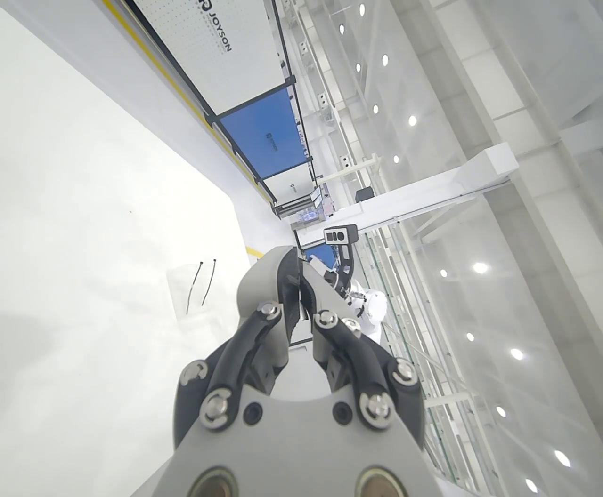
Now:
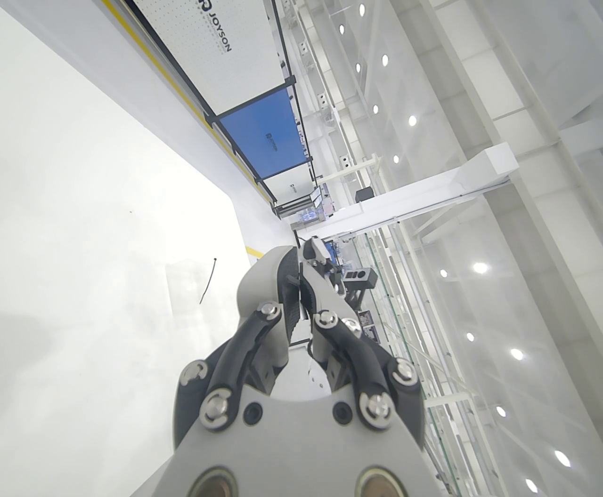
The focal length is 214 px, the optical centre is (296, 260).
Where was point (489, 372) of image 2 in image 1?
[489, 372]
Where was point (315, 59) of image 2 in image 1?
[315, 59]
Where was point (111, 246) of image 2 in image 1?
[112, 247]
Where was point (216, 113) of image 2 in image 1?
[216, 113]
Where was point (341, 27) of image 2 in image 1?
[341, 27]
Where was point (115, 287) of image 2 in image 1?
[115, 288]
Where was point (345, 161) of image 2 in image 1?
[345, 161]
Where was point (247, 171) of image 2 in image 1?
[247, 171]
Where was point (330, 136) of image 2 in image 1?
[330, 136]
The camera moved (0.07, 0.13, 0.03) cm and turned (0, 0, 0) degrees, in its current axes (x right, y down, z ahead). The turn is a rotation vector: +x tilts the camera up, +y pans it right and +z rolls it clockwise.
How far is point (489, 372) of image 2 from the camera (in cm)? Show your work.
Same point in image 1: (489, 372)
Lens distortion: small
Without the rotation = (489, 372) rotated by (0, 0, 0) degrees = (489, 372)
Disparity in x = 489 - 489 = 0 px, too small to triangulate
Estimated depth ~ 354.7 cm
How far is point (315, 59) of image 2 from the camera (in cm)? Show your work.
Same point in image 1: (315, 59)
Lens distortion: small
Without the rotation = (315, 59) rotated by (0, 0, 0) degrees = (315, 59)
Disparity in x = 315 - 315 = 0 px, too small to triangulate
Estimated depth ~ 482.9 cm
